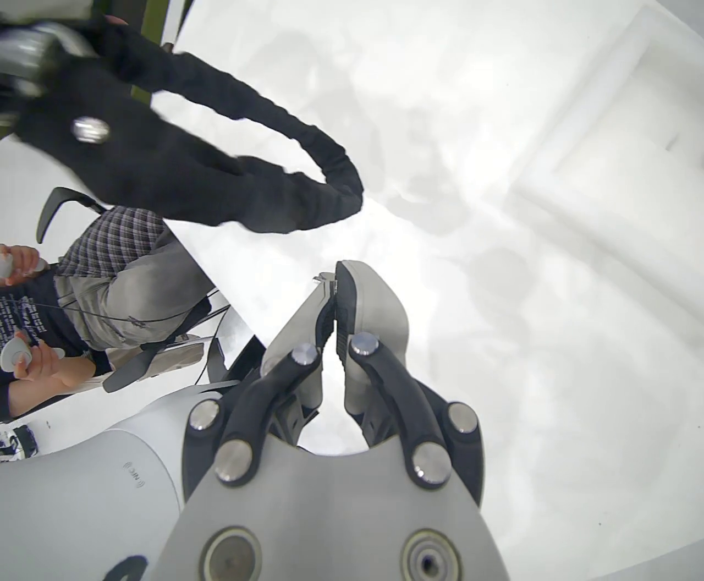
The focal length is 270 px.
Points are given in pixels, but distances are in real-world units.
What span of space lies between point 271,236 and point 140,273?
0.471 m

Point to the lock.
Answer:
(265, 165)

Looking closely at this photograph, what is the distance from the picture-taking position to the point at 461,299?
11.88 inches

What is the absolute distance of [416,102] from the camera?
0.284m

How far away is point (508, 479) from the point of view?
312mm

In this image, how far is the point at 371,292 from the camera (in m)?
0.097

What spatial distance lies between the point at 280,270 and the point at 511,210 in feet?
1.023

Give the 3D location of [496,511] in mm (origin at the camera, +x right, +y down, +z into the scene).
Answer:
(206, 313, 324)

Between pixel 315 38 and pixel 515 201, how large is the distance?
1.015 ft

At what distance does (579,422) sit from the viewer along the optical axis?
0.881 feet

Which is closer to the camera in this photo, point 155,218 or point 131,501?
point 131,501

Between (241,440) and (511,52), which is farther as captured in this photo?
(511,52)

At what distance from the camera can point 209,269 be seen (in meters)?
0.469

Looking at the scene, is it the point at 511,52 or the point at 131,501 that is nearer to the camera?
the point at 511,52

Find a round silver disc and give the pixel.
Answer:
[91, 130]

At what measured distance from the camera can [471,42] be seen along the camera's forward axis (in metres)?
0.250

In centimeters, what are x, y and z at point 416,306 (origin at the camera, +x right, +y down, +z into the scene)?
(9.0, 3.6, 32.6)

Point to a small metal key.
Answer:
(324, 278)

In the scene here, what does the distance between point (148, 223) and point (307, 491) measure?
776 millimetres

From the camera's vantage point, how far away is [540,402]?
0.284 meters
